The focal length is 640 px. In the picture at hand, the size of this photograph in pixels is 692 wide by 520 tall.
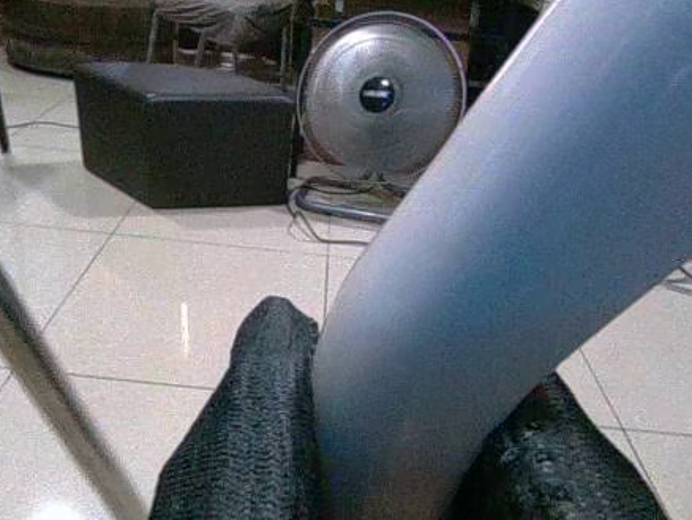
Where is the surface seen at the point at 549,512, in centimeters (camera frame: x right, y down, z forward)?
(1.8, 2.2, 5.6)

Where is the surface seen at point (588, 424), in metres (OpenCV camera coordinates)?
(0.026, 0.018, 0.068)

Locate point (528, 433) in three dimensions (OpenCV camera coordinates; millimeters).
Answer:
(18, 17, 63)

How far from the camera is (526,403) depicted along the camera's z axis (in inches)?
2.65

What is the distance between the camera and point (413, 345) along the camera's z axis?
0.206ft

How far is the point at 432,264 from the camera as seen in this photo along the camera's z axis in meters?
0.06

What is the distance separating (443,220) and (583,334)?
0.058ft

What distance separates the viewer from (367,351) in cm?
6.6

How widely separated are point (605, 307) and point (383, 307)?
21 millimetres

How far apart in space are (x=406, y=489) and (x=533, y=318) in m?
0.02

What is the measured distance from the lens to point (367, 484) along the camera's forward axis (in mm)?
71

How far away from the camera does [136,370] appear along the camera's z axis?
3.304ft

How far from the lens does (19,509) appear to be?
75.9 cm

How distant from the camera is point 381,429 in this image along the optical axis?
0.220 feet

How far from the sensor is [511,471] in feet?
0.20
